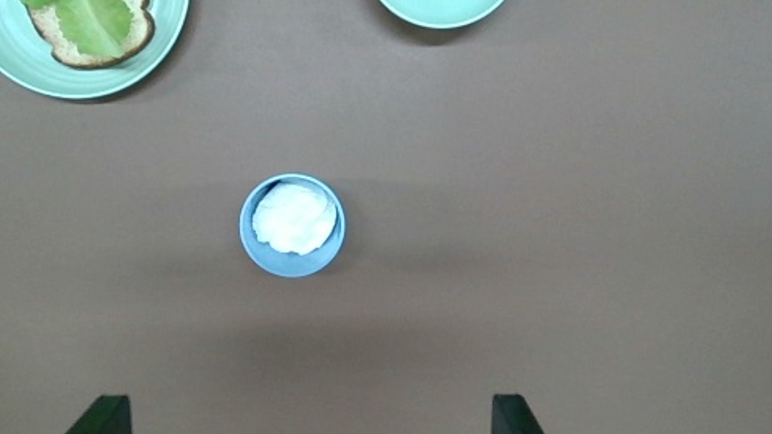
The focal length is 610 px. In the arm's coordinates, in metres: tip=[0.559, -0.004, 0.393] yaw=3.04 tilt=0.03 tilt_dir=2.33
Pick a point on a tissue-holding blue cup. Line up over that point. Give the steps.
Tissue-holding blue cup: pixel (281, 264)
Going straight down, the gripper lands at: (332, 205)
Offset right in the picture ≈ -0.046 m
Offset up in the picture ≈ -0.052 m
Picture right, in the arm's axes = (cos(yaw), sin(yaw)) = (cos(3.04), sin(3.04)) = (-0.995, 0.101)
Picture up, in the arm's axes = (-sin(yaw), cos(yaw)) = (-0.101, -0.995)
Move = offset right · picture right + offset up · picture up = -0.046 · (-0.995, 0.101) + (-0.052) · (-0.101, -0.995) = (0.051, 0.047) m
Goal = tip + move = (0.559, -0.004) + (0.051, 0.047) = (0.610, 0.043) m
Length of the move = √(0.051² + 0.047²) = 0.069 m
Lined up to begin with (within 0.02 m)? 0.069 ≥ 0.02, so no
